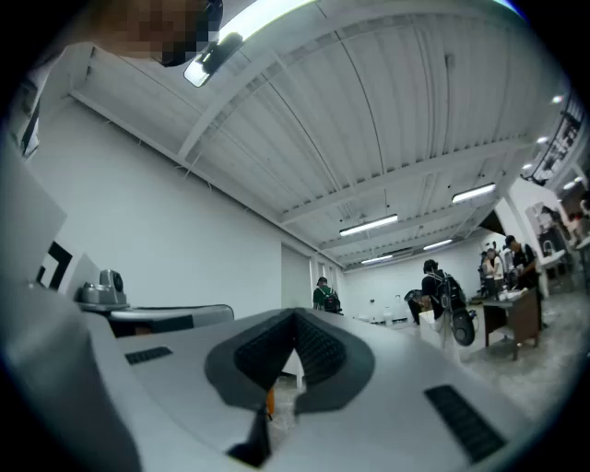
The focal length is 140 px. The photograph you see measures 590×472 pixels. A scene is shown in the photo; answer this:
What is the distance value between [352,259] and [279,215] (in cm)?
341.0

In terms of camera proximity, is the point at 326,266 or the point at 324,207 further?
the point at 326,266

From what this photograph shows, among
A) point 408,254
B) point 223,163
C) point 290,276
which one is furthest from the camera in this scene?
point 408,254

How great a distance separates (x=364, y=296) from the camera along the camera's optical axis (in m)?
4.867

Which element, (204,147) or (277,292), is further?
(277,292)

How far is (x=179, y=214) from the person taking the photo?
1.264m

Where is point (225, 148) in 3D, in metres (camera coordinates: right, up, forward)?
(-0.835, 1.057, 1.371)

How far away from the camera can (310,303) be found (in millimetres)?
3410

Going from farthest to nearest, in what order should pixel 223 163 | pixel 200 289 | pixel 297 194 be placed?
pixel 297 194 → pixel 223 163 → pixel 200 289

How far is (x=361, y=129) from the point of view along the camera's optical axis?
4.063 feet

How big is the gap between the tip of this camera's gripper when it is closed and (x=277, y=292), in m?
2.417

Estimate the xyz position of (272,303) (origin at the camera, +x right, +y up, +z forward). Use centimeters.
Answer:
(-39.1, -107.5, 214.6)

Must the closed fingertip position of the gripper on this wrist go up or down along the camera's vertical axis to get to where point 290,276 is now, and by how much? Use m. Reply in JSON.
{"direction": "down", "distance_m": 0.782}

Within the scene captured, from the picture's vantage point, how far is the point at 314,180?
1.933 metres

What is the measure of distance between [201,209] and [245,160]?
0.826 meters

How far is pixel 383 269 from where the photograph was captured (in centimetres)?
475.4

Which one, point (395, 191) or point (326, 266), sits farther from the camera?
point (326, 266)

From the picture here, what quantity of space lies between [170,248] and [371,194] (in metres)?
2.933

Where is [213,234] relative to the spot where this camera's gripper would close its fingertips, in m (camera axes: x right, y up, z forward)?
(-1.034, 0.101, 1.492)

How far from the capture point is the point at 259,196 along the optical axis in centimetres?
219.1

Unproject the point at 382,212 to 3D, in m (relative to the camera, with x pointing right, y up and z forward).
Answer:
(1.835, 0.555, 2.676)

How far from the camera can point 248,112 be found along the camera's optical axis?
1045 mm

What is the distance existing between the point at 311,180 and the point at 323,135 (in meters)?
0.668

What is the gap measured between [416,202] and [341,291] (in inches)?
154.33

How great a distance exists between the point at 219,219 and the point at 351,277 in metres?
5.182

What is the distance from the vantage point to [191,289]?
1.199 m

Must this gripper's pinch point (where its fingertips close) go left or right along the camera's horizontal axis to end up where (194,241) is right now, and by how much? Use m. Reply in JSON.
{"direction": "left", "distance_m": 1.142}
